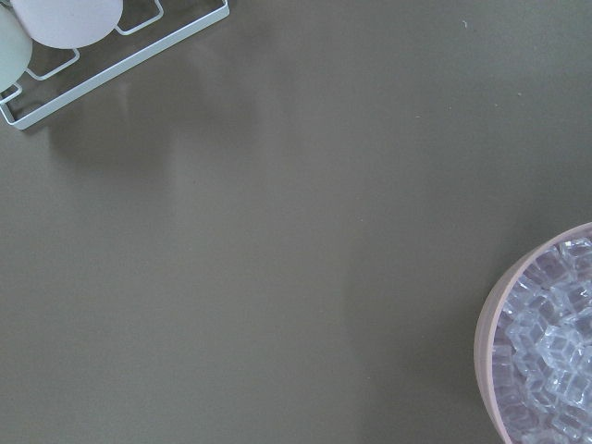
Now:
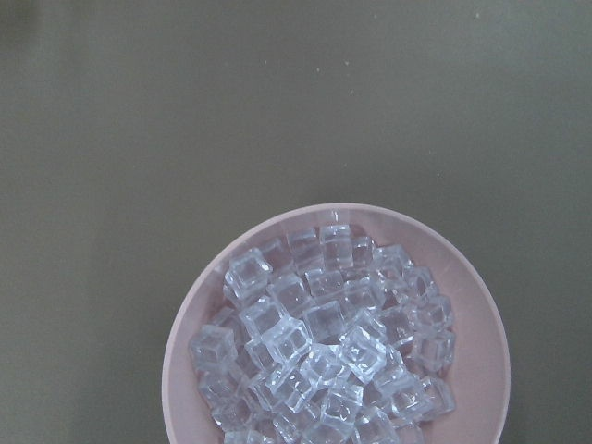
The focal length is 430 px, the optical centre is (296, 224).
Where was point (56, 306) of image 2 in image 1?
[326, 351]
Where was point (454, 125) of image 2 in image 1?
out of view
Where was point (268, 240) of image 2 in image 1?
[532, 264]
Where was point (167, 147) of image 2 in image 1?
[385, 201]
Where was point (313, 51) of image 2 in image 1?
[486, 94]
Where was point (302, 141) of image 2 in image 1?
[496, 172]
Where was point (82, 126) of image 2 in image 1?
[314, 197]
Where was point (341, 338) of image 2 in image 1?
out of view
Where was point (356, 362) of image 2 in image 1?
out of view
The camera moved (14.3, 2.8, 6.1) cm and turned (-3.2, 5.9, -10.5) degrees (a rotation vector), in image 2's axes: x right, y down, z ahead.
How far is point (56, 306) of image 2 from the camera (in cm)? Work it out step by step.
Match in image 1: (326, 351)
Lens distortion: small
Without the rotation = (326, 351) rotated by (3.2, -5.9, 10.5) degrees = (261, 325)
Parallax in x = 261 − 56 = 205 px
Pixels from centre = 261 − 296 = -35 px
Depth = (focal length × move right − pixels from centre × move ahead) / parallax = (430 × 14.3 − (-35) × 6.1) / 205 = (6149 − (-213.5)) / 205 = 6362.5 / 205 = 31.0 cm
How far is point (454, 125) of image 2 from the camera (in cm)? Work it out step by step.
Match in image 1: out of view, so can't triangulate
Estimated depth ≈ 36.1 cm
